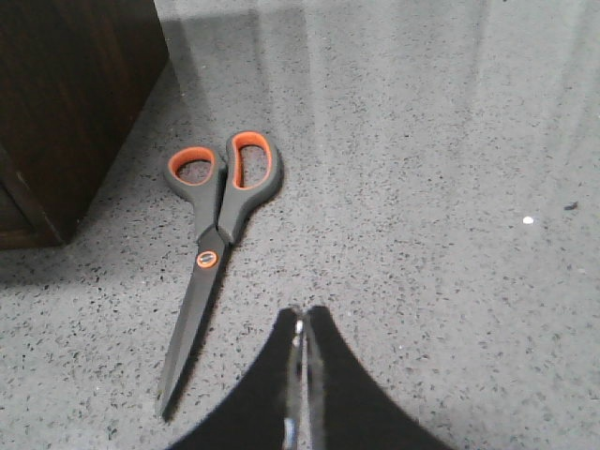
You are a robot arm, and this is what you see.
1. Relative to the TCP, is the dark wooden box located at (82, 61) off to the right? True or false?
false
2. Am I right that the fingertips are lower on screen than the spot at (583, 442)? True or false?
false
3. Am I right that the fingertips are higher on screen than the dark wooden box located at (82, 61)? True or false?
false
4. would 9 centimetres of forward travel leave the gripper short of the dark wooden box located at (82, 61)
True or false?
true
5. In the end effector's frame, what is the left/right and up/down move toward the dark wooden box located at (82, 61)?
13.7 centimetres left, 5.9 centimetres up
